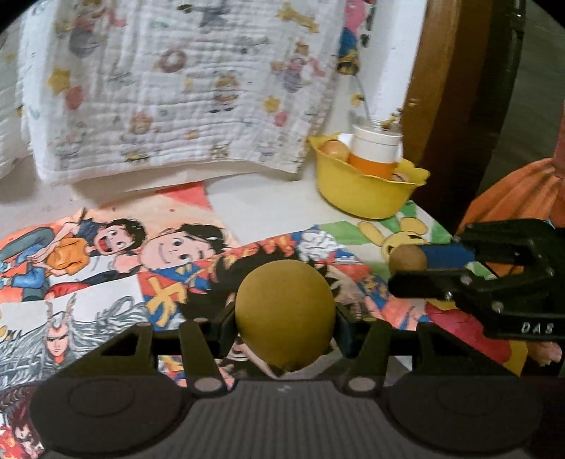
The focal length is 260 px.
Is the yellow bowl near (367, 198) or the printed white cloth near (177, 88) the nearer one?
printed white cloth
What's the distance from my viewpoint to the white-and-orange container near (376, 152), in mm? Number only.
381
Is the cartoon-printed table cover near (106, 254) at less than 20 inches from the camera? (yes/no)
Yes
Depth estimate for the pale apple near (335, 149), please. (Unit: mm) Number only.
418
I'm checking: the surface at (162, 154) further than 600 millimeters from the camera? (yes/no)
No
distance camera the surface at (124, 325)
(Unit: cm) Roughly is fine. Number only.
21
